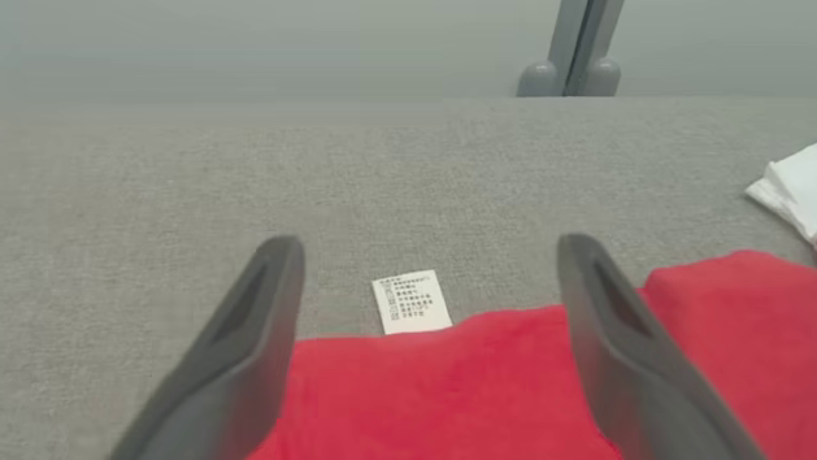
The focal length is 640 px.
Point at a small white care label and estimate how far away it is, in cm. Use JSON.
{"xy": [411, 291], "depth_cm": 24.6}
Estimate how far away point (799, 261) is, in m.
0.282
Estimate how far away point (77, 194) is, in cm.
27.7
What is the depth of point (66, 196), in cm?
27.5
